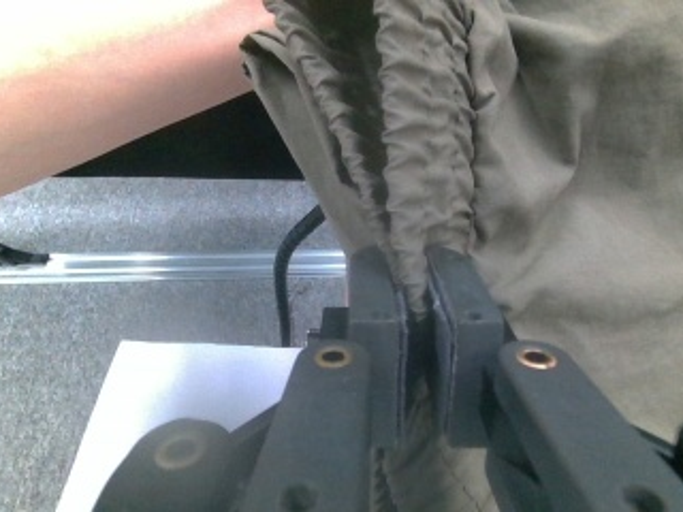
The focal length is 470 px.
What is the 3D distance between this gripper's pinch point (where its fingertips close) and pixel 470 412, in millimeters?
42

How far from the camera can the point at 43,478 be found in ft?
2.782

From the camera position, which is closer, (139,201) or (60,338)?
(60,338)

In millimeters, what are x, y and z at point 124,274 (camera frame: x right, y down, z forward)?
(-531, 45, 1165)

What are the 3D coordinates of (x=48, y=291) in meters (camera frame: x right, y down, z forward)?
(-0.689, 0.083, 1.120)

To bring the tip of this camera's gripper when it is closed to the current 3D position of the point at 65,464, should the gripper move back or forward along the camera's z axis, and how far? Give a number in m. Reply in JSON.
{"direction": "forward", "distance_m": 0.755}

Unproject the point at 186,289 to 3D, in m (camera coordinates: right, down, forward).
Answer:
(-0.373, 0.080, 1.142)

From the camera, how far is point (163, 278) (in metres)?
1.159

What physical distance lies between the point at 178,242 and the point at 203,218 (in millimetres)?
102

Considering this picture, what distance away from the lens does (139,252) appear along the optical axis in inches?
47.78

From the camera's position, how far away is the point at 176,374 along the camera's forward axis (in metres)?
0.255

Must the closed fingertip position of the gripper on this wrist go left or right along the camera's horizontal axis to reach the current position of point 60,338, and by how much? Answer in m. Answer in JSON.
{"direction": "left", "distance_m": 0.625}

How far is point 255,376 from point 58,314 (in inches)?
39.95

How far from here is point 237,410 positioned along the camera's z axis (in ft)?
0.803

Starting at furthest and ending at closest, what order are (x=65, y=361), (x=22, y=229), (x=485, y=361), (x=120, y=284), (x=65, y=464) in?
(x=22, y=229)
(x=120, y=284)
(x=65, y=361)
(x=65, y=464)
(x=485, y=361)

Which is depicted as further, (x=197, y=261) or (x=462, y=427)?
(x=197, y=261)

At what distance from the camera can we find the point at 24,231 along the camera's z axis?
1.250 metres

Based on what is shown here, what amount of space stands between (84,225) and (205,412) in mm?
1214

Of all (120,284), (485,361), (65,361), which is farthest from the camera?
(120,284)

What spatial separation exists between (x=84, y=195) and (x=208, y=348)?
4.248 ft

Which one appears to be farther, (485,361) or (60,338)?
(60,338)

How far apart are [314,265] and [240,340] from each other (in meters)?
0.255

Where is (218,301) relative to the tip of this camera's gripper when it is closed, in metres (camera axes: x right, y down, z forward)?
(-0.305, 0.103, 1.008)

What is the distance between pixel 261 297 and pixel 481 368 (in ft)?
3.544

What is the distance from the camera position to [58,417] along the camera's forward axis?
922 mm

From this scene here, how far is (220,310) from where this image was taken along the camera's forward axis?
1.102m

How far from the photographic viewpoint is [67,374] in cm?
98.0
